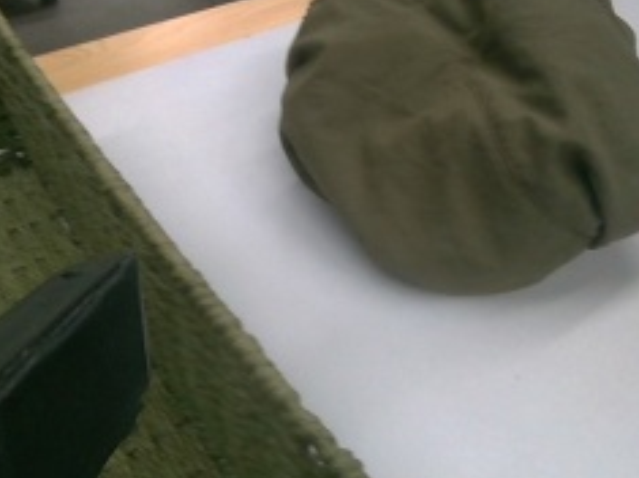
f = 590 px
Prompt: Report the depth value at point x=1, y=368.
Response: 63 millimetres

Prompt: Tell me the distance between the camera and point x=107, y=218.
Response: 217 millimetres

Prompt: how far is it point x=107, y=218 to point x=615, y=302
Response: 260 millimetres

Prompt: what depth is point x=466, y=90 at
Response: 294 millimetres

Prompt: Give the depth of point x=520, y=172 relative to the camera.
Response: 264 millimetres

Prompt: Tell me the distance between point x=1, y=368 and point x=466, y=90.
Response: 269 millimetres

Prompt: which one is more distant point x=591, y=416 or point x=615, y=302
Response: Point x=615, y=302

